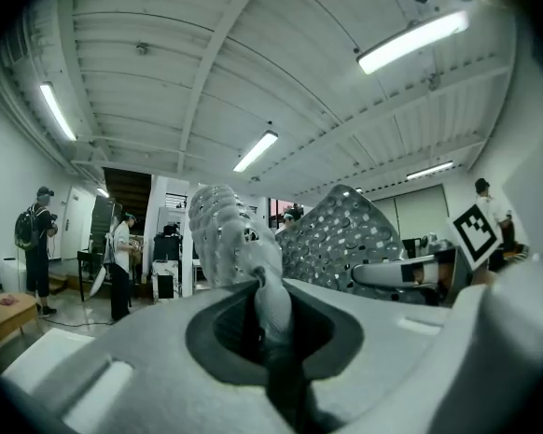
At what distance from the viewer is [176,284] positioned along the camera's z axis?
2.13m

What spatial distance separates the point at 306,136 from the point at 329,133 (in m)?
0.38

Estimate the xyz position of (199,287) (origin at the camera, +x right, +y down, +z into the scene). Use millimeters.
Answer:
(-1552, 1526, 2692)

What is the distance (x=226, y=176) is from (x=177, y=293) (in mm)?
2870

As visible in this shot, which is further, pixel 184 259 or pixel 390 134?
pixel 184 259

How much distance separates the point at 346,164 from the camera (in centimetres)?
287.2

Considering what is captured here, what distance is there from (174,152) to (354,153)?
3.60m

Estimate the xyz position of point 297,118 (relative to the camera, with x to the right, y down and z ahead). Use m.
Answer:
(0.363, -1.385, 1.710)

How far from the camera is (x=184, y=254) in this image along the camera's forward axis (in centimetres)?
263.6

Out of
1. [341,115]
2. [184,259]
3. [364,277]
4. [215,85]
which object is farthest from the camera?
[184,259]

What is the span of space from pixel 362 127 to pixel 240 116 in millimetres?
1698

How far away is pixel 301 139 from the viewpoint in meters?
2.16

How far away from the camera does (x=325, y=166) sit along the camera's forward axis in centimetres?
301.3

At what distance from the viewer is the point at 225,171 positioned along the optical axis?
3227mm

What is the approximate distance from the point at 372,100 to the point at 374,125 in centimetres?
53.0

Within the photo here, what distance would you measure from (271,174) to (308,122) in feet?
4.91

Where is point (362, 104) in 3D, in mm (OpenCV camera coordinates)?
(1194, -1460, 1338)

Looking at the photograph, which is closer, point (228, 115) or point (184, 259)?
point (228, 115)

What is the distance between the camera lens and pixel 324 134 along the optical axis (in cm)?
199.7

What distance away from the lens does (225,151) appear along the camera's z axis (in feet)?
8.09

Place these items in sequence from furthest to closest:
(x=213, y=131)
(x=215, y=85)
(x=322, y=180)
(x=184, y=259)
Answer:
(x=322, y=180), (x=184, y=259), (x=213, y=131), (x=215, y=85)

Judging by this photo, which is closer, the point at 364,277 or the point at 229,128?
the point at 364,277

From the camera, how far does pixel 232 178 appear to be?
11.890 feet
